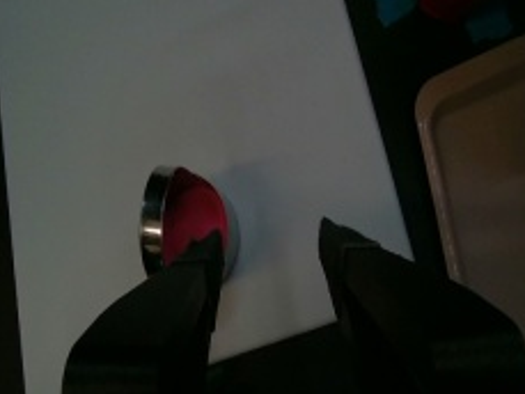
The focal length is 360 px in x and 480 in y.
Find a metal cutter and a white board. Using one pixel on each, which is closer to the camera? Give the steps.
Metal cutter: at (184, 223), depth ≈ 21.3 cm
White board: at (166, 72), depth ≈ 25.7 cm
Depths: 21.3 < 25.7
Answer: metal cutter
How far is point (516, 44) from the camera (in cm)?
20.9
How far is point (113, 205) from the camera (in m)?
0.252
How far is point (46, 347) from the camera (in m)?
0.249
